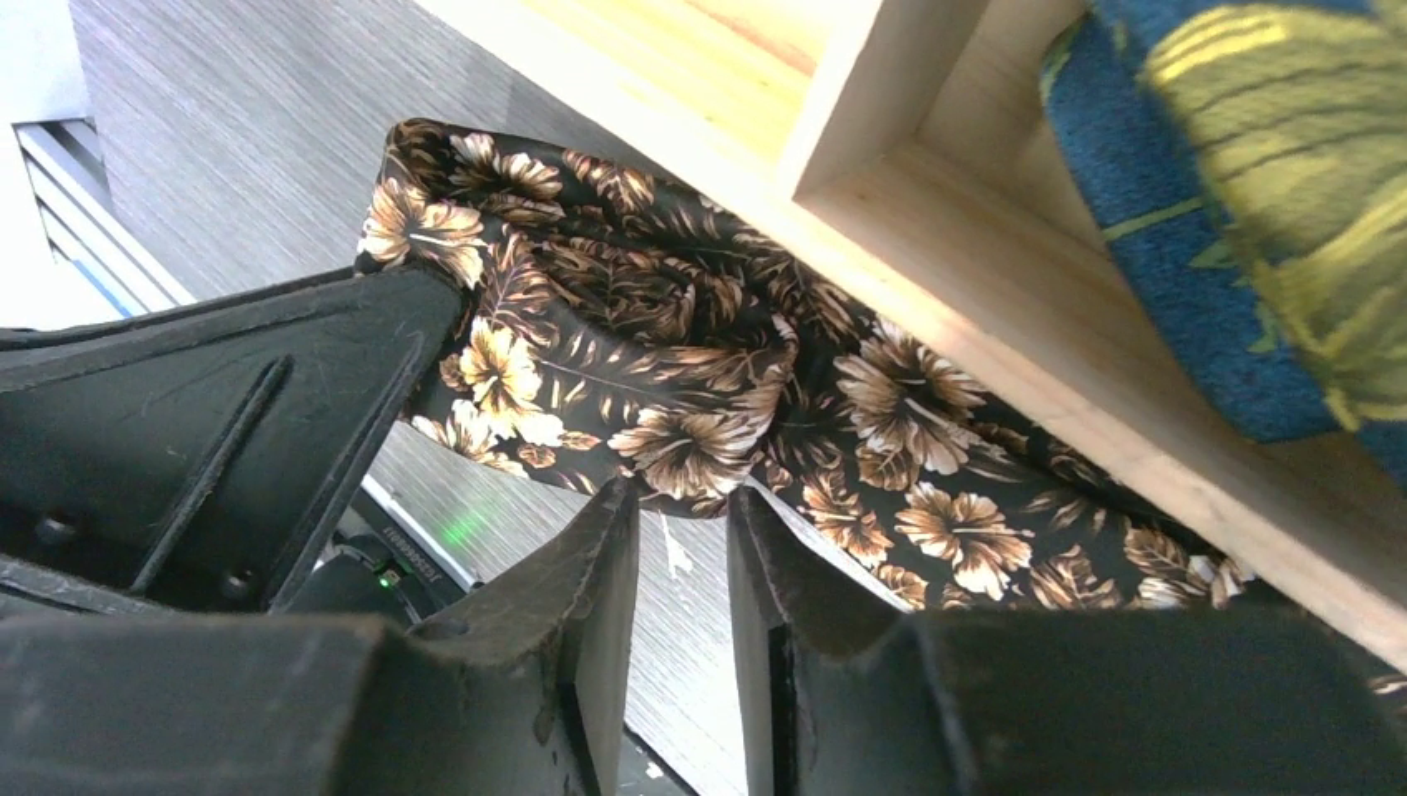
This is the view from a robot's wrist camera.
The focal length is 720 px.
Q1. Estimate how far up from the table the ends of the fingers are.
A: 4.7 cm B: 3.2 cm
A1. B

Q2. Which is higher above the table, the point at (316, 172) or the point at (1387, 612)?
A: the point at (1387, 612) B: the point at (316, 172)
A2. A

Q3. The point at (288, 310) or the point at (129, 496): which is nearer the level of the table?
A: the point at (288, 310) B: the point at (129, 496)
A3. A

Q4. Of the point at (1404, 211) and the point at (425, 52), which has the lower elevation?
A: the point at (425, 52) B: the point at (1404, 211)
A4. A

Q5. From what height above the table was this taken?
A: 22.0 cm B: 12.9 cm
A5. B

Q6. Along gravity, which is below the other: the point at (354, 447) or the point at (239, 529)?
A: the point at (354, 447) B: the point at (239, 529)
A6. A

